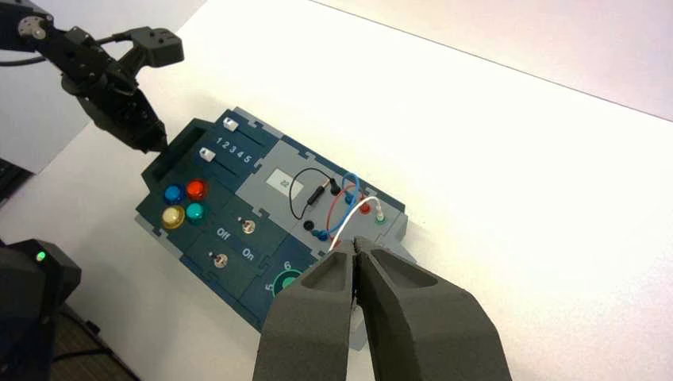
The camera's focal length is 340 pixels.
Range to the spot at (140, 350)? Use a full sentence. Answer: Relative to the camera, the spot at (140, 350) sits at a depth of 474 mm.
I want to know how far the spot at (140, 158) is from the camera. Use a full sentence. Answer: The image puts the spot at (140, 158) at a depth of 615 mm.
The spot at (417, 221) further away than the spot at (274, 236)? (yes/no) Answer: yes
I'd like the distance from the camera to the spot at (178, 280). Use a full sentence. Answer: The spot at (178, 280) appears at a camera distance of 507 mm.
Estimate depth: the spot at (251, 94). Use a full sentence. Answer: The estimated depth of the spot at (251, 94) from the camera is 634 mm.
